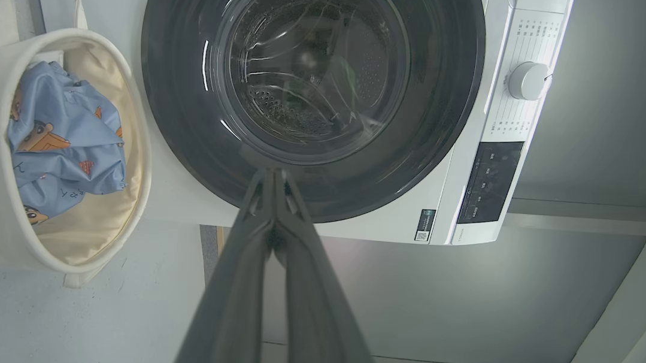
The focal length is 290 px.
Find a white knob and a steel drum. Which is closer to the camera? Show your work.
White knob: pixel (527, 81), depth ≈ 40.6 cm
Steel drum: pixel (284, 106), depth ≈ 49.9 cm
Compare the depths: 40.6 < 49.9
Answer: white knob
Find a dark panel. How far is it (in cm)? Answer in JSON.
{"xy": [490, 181], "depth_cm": 49.0}
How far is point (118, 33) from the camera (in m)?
0.467
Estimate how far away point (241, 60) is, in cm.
48.5
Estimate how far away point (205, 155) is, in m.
0.481
